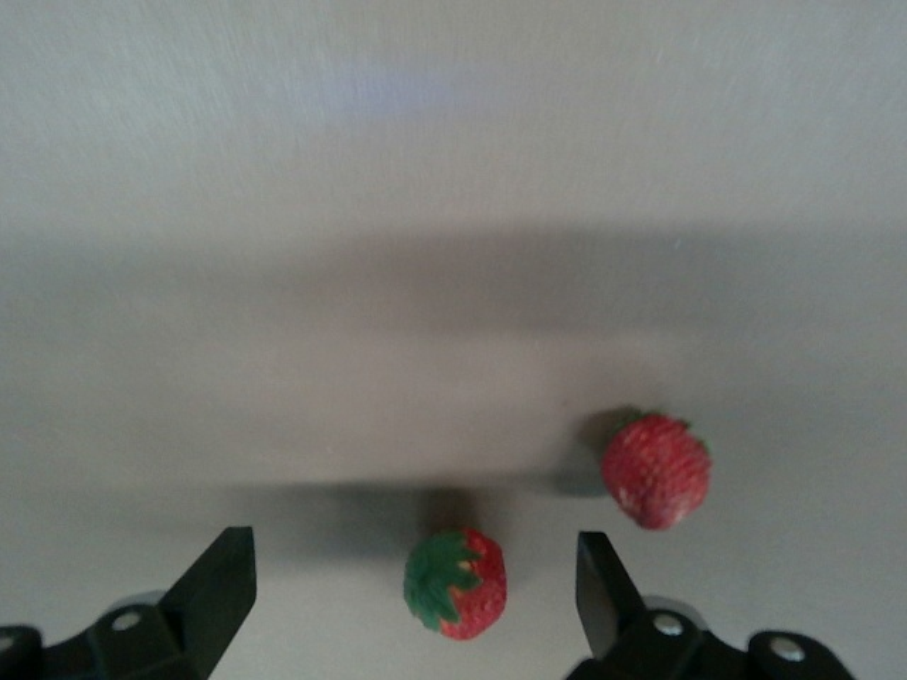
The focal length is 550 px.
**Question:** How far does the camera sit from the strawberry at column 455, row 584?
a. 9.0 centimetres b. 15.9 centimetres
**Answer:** b

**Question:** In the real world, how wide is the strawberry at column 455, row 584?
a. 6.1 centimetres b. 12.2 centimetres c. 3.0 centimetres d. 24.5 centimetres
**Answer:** c

